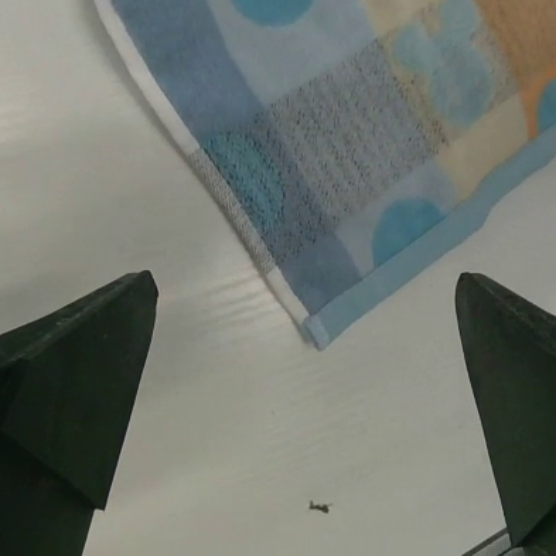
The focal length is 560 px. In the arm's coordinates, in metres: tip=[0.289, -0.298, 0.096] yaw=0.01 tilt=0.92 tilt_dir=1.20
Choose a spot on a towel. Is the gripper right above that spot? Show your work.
Towel: pixel (361, 53)
Going straight down, the gripper lands at: (219, 253)
Gap right in the image ≈ 0.065 m
Gap up in the image ≈ 0.087 m
Image right, in the arm's axes = (cos(yaw), sin(yaw)) = (cos(0.01), sin(0.01)) = (1.000, 0.010)
Image up, in the arm's axes = (-sin(yaw), cos(yaw)) = (-0.010, 1.000)
Move = gap right × image right + gap up × image up = 0.065 × (1.000, 0.010) + 0.087 × (-0.010, 1.000) = (0.064, 0.088) m
Target = tip + move = (0.289, -0.298) + (0.064, 0.088) = (0.353, -0.210) m
Length of the move = √(0.064² + 0.088²) = 0.109 m
Lined up (within 0.02 m)? 0.109 ≥ 0.02, so no
